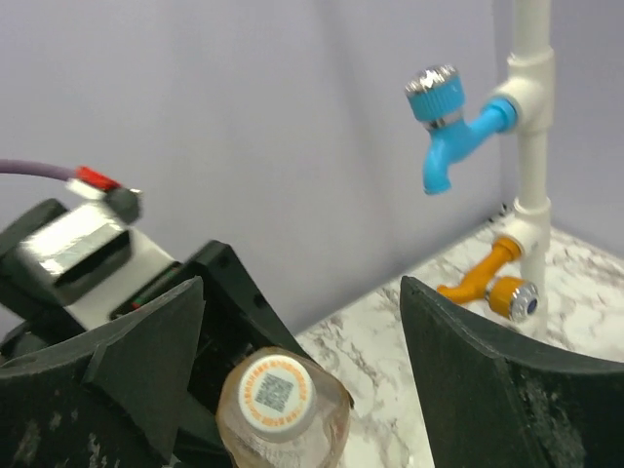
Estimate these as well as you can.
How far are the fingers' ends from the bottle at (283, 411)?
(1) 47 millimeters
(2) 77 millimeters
(1) 47 millimeters
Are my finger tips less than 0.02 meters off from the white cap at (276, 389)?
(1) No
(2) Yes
(1) No
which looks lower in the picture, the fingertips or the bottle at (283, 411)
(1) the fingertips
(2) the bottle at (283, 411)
(2) the bottle at (283, 411)
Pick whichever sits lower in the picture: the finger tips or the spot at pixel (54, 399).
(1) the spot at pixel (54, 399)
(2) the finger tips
(1) the spot at pixel (54, 399)
